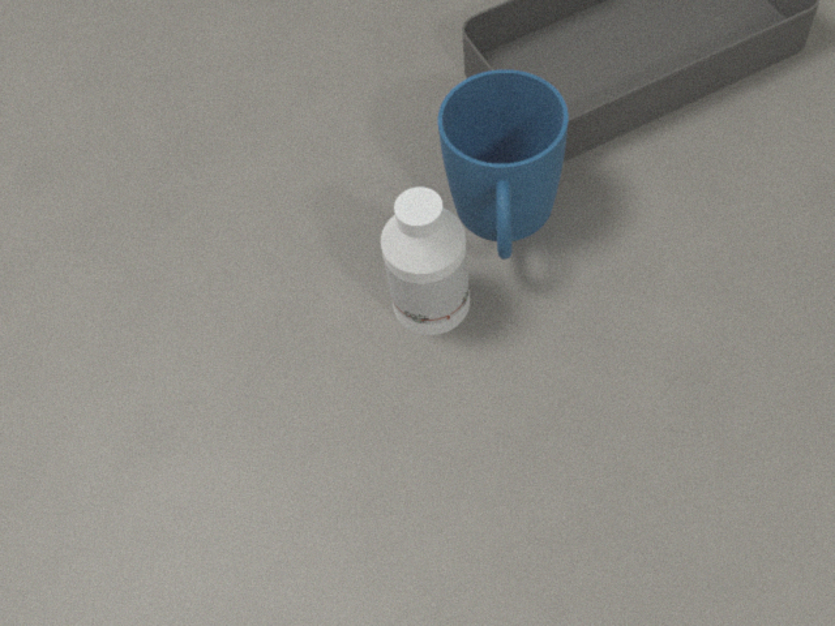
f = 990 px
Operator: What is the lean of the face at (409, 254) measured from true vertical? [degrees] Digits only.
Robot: 33
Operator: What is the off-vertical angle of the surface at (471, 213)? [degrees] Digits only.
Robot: 6
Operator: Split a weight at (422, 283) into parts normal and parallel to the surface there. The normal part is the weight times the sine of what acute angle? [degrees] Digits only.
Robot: 0
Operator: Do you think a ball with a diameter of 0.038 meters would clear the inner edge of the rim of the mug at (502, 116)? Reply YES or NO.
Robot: YES.
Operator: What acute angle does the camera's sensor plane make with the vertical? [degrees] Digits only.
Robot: 58
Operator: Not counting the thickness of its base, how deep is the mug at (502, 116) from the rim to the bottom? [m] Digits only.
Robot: 0.091
